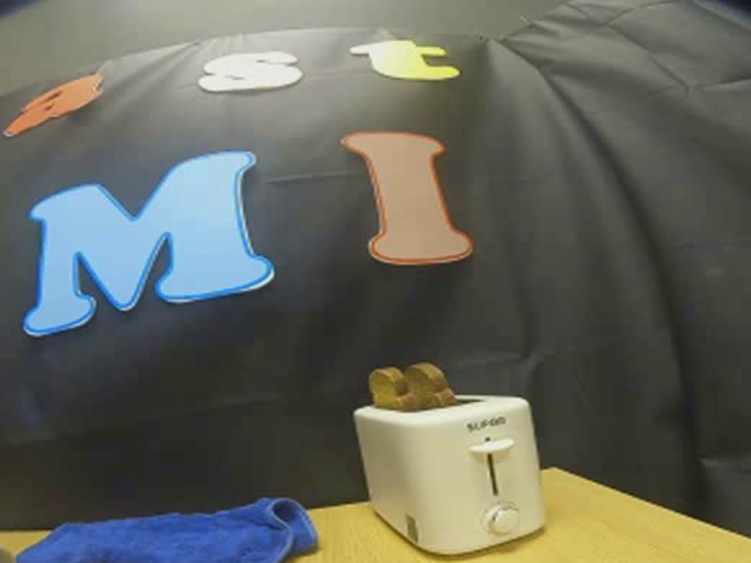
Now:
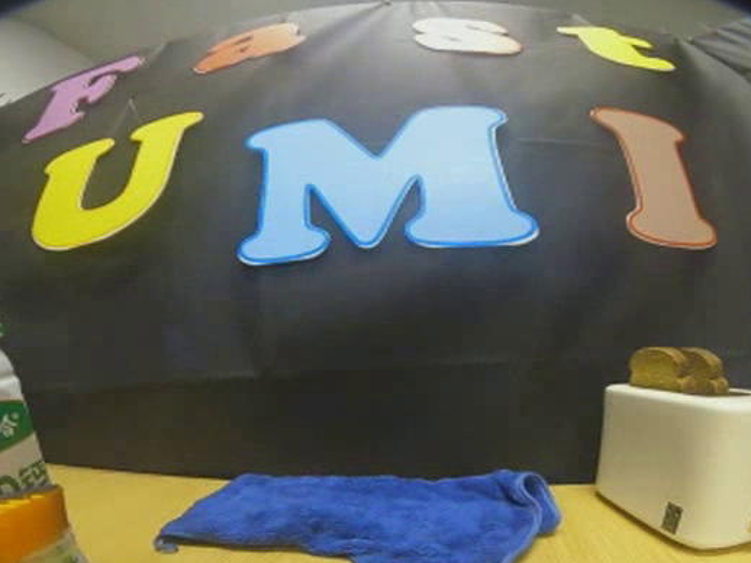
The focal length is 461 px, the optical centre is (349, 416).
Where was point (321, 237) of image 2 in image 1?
[88, 303]
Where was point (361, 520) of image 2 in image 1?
[139, 553]
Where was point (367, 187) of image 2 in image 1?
[125, 250]
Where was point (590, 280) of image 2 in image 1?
[334, 310]
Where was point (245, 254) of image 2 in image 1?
[29, 326]
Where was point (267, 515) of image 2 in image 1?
[69, 555]
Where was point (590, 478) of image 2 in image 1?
[367, 496]
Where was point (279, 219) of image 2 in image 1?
[53, 290]
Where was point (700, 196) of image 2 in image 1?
[455, 207]
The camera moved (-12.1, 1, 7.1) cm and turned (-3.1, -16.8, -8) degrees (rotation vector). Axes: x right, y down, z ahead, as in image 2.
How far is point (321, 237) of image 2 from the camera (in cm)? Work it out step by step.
Same point in image 1: (88, 303)
Lens distortion: too large to triangulate
Depth ≈ 54.2 cm
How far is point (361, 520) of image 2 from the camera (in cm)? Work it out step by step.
Same point in image 1: (139, 553)
Lens distortion: too large to triangulate
Depth ≈ 43.8 cm
